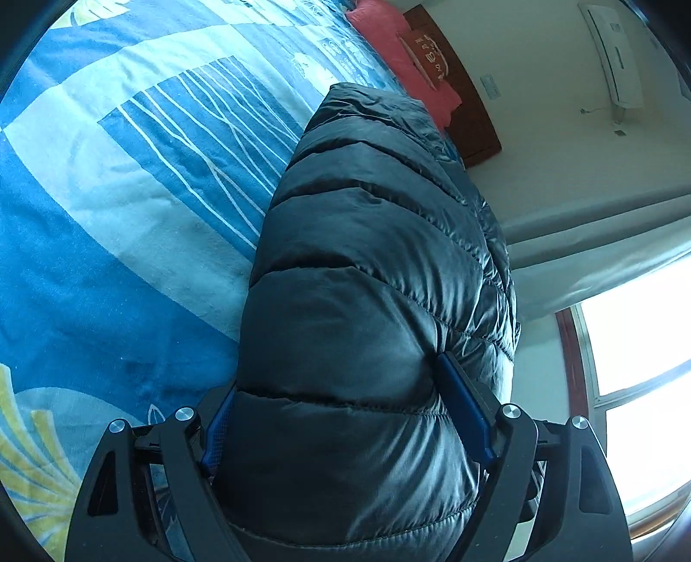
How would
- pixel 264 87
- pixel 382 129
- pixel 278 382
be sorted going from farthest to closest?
pixel 264 87 → pixel 382 129 → pixel 278 382

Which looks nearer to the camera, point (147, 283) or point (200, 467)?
point (200, 467)

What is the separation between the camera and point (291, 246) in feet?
0.318

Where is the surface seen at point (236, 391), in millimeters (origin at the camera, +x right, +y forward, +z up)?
(-40, 84, -37)

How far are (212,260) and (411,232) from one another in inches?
3.61

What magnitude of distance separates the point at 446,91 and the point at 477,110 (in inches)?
14.20

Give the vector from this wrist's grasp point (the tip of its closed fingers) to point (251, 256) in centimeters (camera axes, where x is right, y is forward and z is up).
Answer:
(-5.1, 0.3, 5.2)

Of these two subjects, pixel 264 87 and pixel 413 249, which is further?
pixel 264 87

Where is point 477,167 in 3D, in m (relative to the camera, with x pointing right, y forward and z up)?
(0.913, 1.563, 0.851)

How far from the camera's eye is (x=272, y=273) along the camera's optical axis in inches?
3.77

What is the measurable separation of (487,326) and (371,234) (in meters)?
0.084

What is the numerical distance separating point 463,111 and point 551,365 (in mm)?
1540

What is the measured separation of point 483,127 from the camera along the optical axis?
53.85 inches

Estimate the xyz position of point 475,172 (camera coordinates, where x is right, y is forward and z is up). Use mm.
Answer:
(883, 1547, 801)

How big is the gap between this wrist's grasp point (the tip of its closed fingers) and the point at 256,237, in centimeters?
8.2

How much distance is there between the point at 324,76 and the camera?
11.00 inches

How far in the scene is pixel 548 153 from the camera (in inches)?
46.59

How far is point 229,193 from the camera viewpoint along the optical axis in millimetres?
128

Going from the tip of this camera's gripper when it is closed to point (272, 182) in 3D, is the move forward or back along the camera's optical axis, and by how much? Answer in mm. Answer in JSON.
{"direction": "forward", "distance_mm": 28}

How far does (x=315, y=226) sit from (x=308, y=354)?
0.048 m

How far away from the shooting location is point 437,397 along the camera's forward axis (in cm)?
10.1

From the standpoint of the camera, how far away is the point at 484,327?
0.126 meters

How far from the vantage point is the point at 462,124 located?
137.5 centimetres

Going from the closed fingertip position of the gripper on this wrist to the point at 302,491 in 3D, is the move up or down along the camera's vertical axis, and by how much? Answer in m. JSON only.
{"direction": "down", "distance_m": 0.027}

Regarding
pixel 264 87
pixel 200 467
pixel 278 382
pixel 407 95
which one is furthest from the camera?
pixel 407 95

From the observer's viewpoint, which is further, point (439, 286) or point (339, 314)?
point (439, 286)

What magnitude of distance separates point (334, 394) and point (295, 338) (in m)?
0.022
